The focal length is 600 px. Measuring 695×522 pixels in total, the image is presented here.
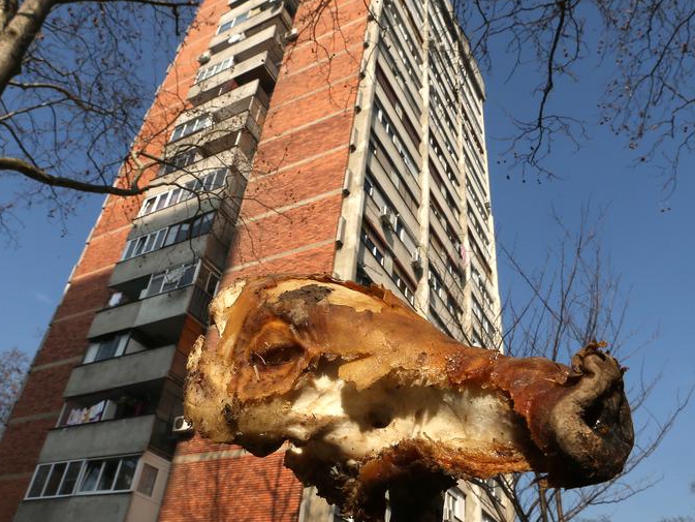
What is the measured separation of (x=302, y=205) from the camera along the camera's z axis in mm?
23563

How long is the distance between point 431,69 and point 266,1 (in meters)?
10.5

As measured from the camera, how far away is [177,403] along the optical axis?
2007 centimetres

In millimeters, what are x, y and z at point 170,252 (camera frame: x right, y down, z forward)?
(-6939, -283, 23991)

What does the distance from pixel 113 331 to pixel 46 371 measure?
13.5ft

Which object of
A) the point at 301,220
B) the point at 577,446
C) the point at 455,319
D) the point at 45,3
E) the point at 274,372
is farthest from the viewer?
the point at 301,220

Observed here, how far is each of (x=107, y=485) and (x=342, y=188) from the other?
12838mm

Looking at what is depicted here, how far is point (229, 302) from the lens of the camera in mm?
2058

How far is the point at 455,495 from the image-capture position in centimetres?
2264

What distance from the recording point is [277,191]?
2477 centimetres

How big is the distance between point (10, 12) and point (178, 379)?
15.1 metres

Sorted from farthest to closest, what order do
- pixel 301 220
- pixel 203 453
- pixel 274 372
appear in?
1. pixel 301 220
2. pixel 203 453
3. pixel 274 372

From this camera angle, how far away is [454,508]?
23861mm

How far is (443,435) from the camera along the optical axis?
1406 mm

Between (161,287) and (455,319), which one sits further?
(161,287)

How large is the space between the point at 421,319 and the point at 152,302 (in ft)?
73.1

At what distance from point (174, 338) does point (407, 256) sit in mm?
10359

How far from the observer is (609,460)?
3.82 ft

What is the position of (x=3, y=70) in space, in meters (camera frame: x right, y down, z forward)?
(-3.74, -2.06, 6.77)

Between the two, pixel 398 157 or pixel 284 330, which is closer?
pixel 284 330

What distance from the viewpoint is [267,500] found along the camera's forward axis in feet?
54.8

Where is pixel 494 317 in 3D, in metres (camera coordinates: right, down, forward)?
(9.21, 3.61, 37.31)

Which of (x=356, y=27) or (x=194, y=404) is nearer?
(x=194, y=404)
